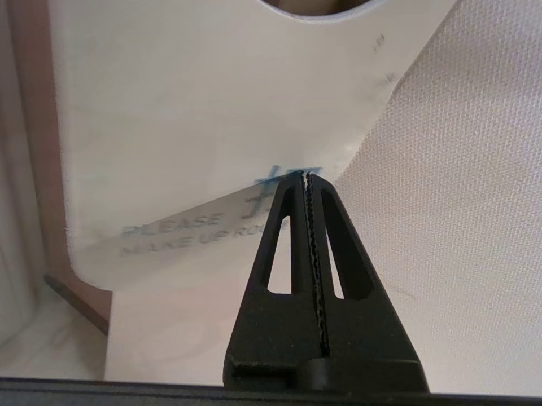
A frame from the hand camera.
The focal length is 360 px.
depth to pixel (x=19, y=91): 19.4 inches
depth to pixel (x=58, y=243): 29.0 inches
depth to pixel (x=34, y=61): 17.9 inches
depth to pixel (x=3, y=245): 24.9 inches
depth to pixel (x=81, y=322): 35.2 inches
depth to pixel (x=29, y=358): 32.4 inches
